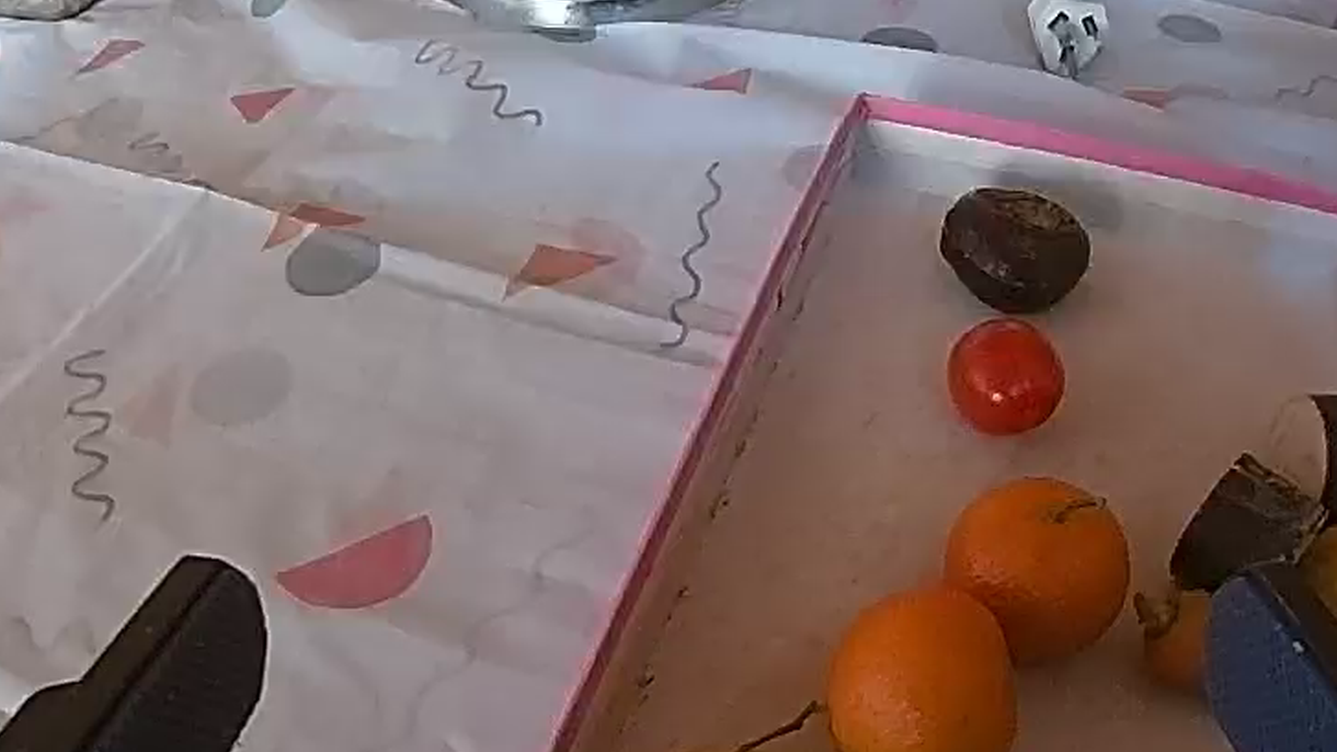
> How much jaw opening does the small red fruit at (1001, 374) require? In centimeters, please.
About 2.8 centimeters.
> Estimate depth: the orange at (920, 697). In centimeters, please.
Its depth is about 18.3 centimeters.
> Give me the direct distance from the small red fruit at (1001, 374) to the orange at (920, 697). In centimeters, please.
Somewhere around 10.1 centimeters.
